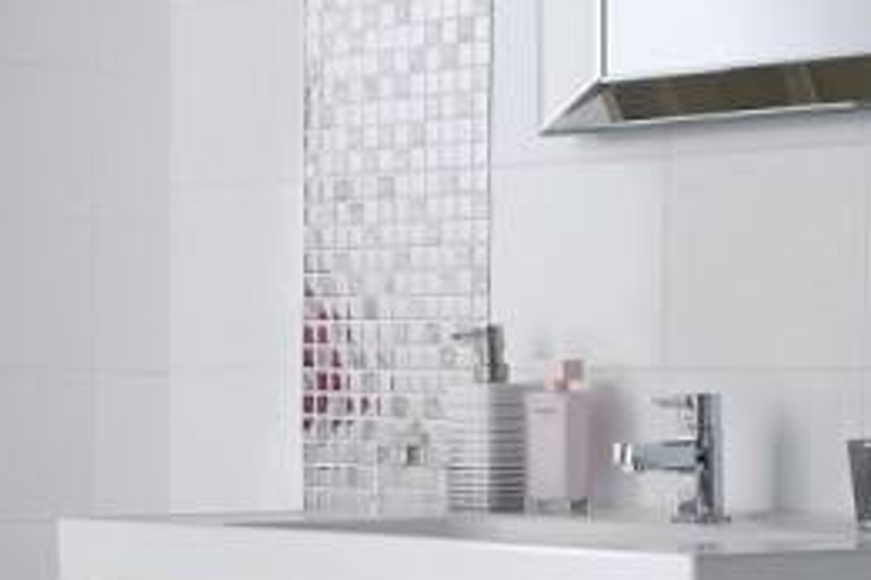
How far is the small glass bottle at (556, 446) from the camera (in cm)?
298.8
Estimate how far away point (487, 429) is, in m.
3.01
